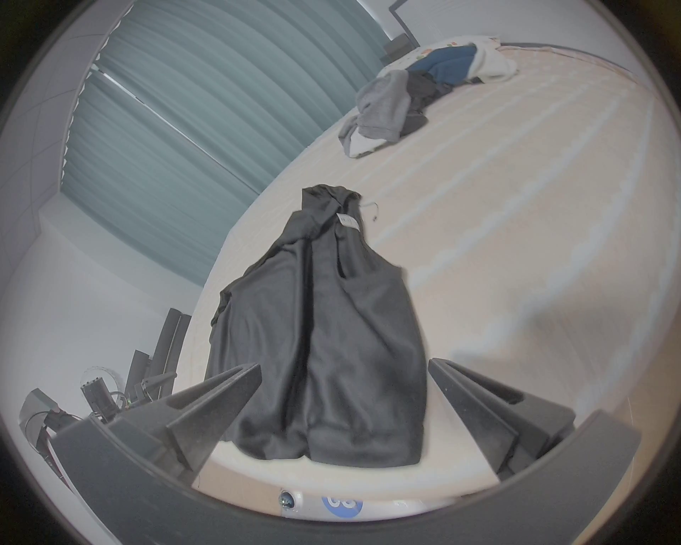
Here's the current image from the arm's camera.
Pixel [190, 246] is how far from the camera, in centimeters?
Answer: 173.4 centimeters
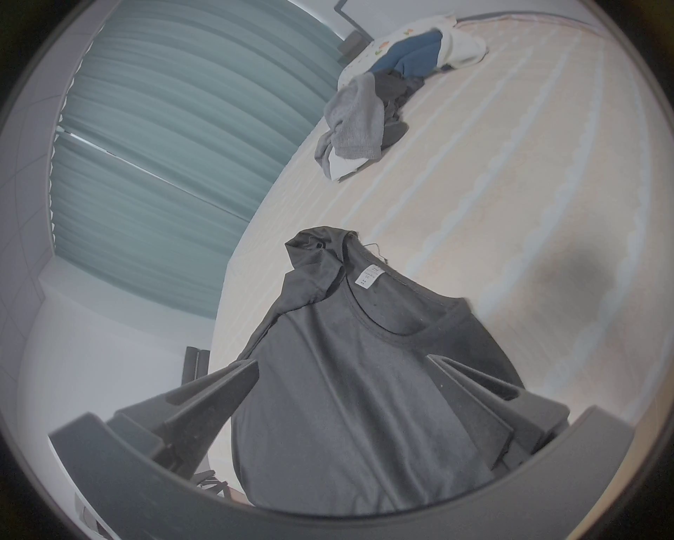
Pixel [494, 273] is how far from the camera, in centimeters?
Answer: 11.5 centimeters
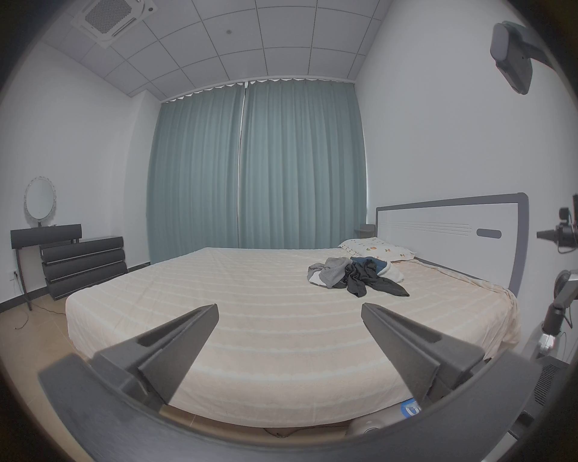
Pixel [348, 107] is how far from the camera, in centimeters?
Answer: 181.8 centimeters
